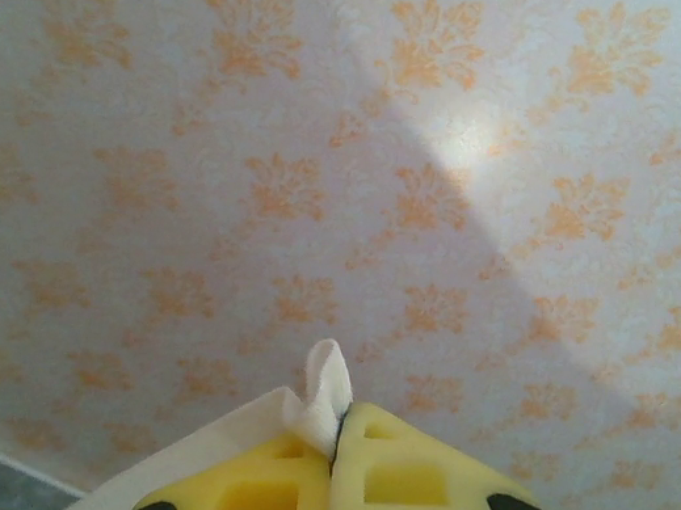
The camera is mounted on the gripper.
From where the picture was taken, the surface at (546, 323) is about 38.3 centimeters away.
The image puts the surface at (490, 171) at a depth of 31.2 centimeters.
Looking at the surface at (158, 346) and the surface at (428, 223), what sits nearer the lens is the surface at (428, 223).
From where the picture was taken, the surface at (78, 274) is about 37.0 centimeters away.
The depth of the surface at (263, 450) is 7.8 centimeters.
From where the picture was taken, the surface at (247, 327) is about 39.5 centimeters away.
